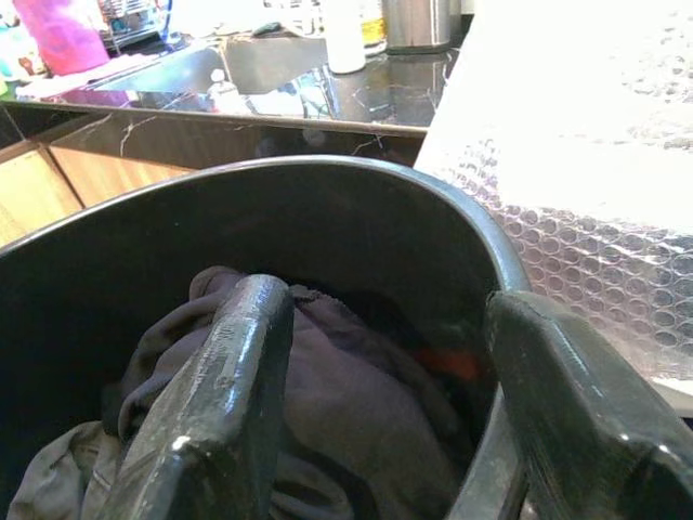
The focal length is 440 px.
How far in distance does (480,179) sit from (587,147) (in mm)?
54

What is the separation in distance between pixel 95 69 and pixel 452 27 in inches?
35.91

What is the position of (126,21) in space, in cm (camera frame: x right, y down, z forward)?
(-61.8, -65.6, 120.6)

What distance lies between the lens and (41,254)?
0.870 feet

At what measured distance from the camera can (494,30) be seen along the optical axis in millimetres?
216

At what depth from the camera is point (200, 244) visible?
0.973 feet

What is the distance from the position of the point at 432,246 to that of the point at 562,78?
3.81 inches

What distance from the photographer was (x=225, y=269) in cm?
27.0

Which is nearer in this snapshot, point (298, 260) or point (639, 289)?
point (639, 289)

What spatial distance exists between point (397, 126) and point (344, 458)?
366 millimetres

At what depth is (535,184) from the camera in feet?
0.725

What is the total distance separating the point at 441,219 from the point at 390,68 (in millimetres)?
535

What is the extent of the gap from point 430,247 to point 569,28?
11.4 cm

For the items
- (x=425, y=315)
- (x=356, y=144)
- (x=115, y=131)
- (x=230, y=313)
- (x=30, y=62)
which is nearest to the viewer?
(x=230, y=313)

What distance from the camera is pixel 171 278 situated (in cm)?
30.4

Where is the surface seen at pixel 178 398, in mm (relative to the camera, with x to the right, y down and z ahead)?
(-24, 19, 62)

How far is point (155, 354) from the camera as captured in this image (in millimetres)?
243

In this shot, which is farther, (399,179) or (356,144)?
(356,144)

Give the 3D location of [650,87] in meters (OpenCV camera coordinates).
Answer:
(0.124, -0.072, 0.184)

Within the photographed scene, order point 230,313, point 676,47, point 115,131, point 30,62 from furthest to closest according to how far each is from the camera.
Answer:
point 30,62 > point 115,131 > point 676,47 > point 230,313

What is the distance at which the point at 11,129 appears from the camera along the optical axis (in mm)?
1042

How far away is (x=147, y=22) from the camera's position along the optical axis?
1.245 m

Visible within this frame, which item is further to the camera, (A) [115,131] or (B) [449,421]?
(A) [115,131]
